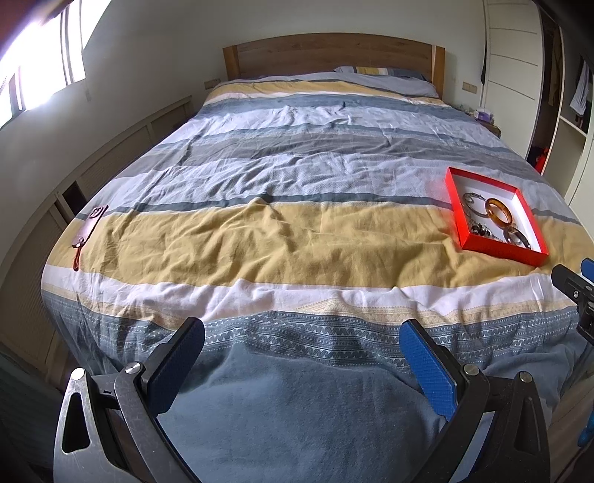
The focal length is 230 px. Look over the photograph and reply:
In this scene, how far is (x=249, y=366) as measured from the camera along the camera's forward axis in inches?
7.32

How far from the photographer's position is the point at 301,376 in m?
0.172

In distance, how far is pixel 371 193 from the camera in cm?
39.2

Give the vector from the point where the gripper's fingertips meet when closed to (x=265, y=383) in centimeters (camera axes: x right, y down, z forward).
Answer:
(-3.1, 7.6, 4.0)

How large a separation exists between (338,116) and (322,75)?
0.891 m

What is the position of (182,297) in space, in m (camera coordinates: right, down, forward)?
(-0.161, 0.061, 0.275)

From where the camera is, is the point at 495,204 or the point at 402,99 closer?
the point at 495,204

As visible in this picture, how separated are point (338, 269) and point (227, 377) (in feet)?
0.580

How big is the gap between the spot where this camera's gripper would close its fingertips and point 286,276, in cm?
14.9

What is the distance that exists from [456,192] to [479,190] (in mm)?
137

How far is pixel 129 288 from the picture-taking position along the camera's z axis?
292 millimetres

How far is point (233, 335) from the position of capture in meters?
0.212

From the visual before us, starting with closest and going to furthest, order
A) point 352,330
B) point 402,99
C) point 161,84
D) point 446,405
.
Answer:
point 446,405 → point 352,330 → point 402,99 → point 161,84

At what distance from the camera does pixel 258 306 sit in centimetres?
25.5

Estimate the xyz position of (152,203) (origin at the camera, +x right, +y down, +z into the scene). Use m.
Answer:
(-0.340, -0.113, 0.433)

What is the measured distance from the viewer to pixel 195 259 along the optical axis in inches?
12.33

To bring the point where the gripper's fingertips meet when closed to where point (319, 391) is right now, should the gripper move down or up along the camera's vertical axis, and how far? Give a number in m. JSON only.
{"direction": "down", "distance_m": 0.077}

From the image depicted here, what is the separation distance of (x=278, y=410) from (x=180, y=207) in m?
0.411

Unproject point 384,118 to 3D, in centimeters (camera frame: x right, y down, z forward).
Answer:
(32.4, -52.4, 74.1)

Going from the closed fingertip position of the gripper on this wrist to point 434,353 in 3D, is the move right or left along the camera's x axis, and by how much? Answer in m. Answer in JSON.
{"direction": "right", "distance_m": 0.055}

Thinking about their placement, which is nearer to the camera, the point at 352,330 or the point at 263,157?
the point at 352,330

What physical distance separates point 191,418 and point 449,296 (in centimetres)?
31.7

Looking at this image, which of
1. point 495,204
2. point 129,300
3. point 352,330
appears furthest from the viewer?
point 495,204

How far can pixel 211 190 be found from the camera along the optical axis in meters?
0.439

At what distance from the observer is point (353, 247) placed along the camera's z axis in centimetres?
28.8
